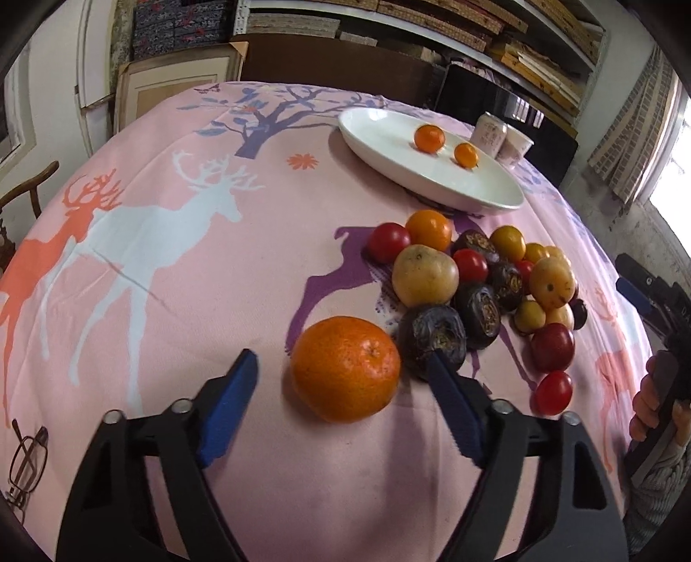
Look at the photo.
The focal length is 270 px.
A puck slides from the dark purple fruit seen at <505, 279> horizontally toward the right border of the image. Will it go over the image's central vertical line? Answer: no
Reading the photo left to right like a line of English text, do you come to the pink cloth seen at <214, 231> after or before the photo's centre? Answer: before
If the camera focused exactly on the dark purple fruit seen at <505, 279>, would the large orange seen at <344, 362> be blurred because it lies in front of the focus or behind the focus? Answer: in front of the focus
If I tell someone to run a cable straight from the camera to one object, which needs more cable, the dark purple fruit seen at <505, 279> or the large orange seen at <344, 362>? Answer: the dark purple fruit
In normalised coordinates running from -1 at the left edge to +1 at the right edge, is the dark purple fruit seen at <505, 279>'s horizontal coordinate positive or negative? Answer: positive
